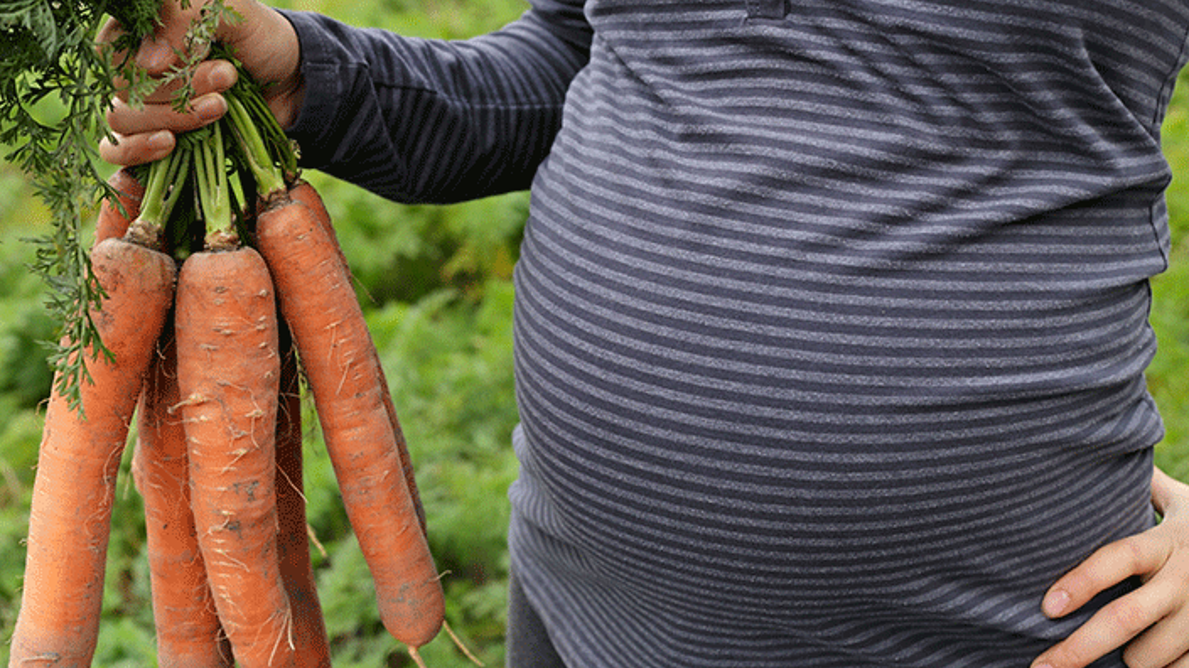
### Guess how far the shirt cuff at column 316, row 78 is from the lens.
Around 68.5 cm.

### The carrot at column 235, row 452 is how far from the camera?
I'd say 71.5 cm.

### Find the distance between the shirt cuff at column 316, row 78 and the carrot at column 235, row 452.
Somewhere around 18.8 cm.

